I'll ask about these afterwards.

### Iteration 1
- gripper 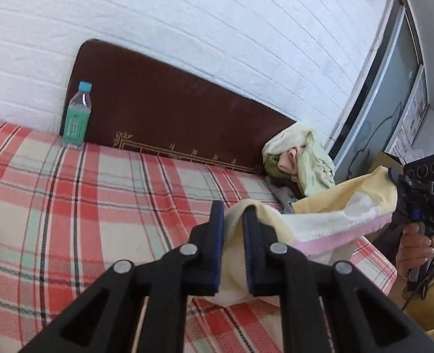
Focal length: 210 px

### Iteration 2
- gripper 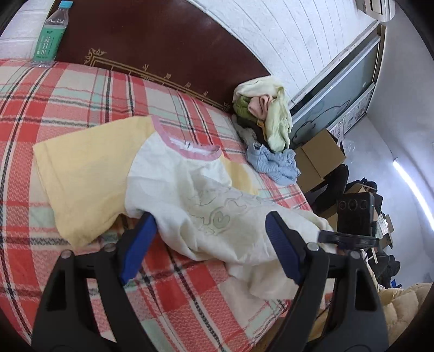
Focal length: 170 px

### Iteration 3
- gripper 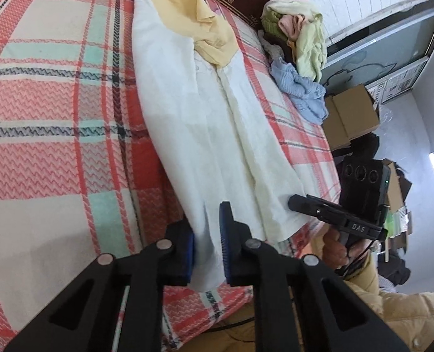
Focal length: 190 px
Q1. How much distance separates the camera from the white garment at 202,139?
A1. 16.8 cm

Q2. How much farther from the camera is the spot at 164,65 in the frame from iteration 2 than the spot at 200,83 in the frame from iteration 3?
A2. 17.1 cm

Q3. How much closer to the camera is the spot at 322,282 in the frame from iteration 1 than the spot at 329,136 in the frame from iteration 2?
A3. 98.3 cm

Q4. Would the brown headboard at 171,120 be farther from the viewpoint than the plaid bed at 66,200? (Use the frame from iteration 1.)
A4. yes

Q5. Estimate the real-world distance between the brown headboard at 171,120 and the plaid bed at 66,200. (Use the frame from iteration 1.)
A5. 34.0 cm

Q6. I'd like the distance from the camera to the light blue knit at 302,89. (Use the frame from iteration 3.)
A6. 41.3 cm

